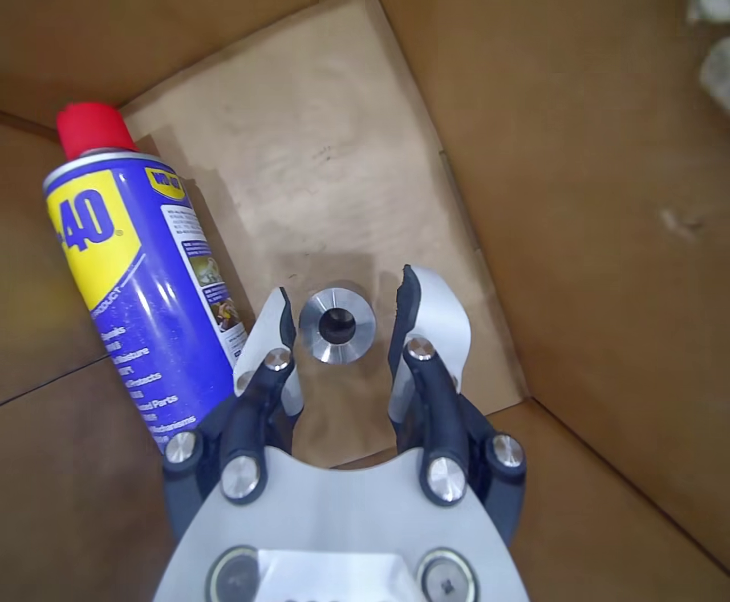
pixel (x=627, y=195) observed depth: 6.6 centimetres
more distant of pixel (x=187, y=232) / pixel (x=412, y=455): pixel (x=187, y=232)
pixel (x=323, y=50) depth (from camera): 15.4 centimetres
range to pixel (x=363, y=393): 18.8 centimetres
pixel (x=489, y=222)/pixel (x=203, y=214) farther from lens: pixel (x=203, y=214)
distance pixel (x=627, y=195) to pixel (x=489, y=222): 8.1 centimetres
